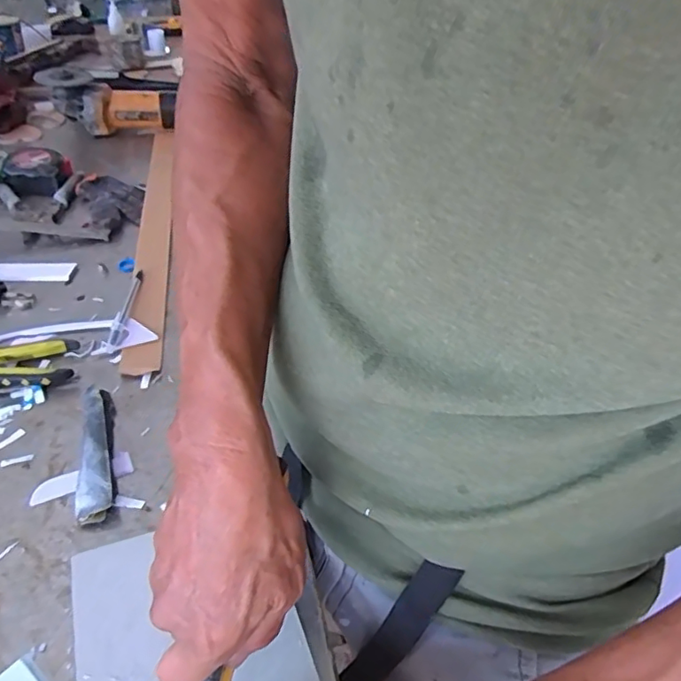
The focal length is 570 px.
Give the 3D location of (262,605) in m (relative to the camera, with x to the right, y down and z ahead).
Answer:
(-0.038, 0.129, 0.264)

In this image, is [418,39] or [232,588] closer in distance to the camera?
[418,39]

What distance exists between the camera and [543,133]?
0.546 feet

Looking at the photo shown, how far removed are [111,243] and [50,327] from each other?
184 millimetres

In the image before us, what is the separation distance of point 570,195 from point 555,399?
7.7 cm

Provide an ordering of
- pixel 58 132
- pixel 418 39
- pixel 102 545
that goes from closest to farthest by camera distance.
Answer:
1. pixel 418 39
2. pixel 102 545
3. pixel 58 132

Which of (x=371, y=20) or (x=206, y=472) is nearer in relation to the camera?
(x=371, y=20)

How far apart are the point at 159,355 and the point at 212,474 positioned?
33.1 cm

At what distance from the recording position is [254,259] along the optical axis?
31.4 cm

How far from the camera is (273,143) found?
1.128 feet

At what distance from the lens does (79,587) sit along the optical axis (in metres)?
0.37

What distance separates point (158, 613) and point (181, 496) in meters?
0.06

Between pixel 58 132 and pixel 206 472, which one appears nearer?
pixel 206 472

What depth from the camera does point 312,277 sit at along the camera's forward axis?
0.27 m

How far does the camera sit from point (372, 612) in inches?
15.21

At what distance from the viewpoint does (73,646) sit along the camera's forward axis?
1.112 feet

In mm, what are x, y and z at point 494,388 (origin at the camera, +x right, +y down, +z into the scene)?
(61, 20, 226)

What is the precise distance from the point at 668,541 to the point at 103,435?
0.41 metres

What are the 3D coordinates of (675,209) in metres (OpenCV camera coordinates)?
(0.090, -0.035, 0.158)

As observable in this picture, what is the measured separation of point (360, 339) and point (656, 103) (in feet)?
0.46

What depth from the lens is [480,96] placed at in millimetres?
172

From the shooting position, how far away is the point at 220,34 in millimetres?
316

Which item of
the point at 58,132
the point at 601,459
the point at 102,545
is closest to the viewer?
the point at 601,459
